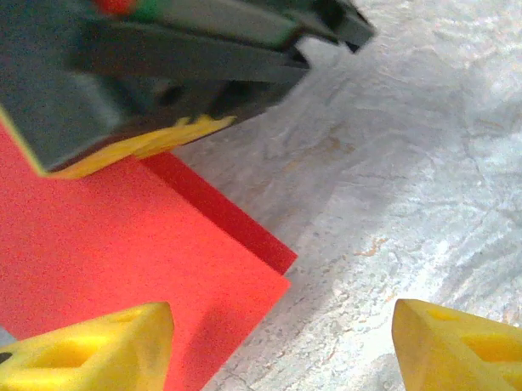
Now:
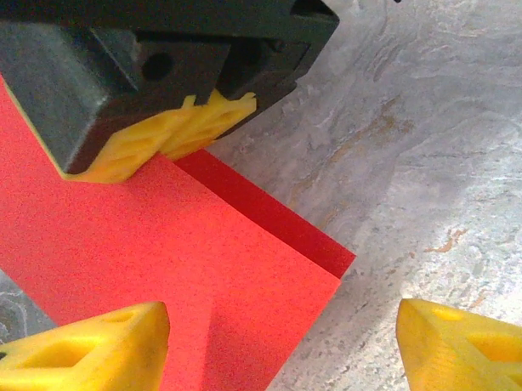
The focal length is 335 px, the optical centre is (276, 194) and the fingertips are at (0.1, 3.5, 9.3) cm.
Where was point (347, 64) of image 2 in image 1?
[304, 87]
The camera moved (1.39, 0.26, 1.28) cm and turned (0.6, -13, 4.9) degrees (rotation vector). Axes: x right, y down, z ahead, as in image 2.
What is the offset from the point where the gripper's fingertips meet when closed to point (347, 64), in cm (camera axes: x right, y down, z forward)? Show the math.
In image 1: (304, 87)
Lens distortion: small
With the camera's turn undone = (304, 87) rotated by (-0.6, 13, -4.9) degrees = (373, 81)
Disparity in x = 373 - 347 = 26 px
Pixels from centre = 373 - 276 = 97 px
Depth = (focal length * move right - pixels from centre * move ahead) / disparity = (335 * 1.39 - 97 * 1.28) / 26 = (465.65 - 124.16) / 26 = 341.49 / 26 = 13.1 cm
Right of the camera = (x - centre x) * depth / focal length = (347 - 276) * 13.1 / 335 = 2.8 cm
Down from the camera = (y - centre y) * depth / focal length = (64 - 194) * 13.1 / 335 = -5.1 cm
From the fingertips = (right, down, depth) - fingertips = (2.8, -5.1, 13.1) - (0.1, 3.5, 9.3) = (2.7, -8.6, 3.8) cm
Between the fingers? no
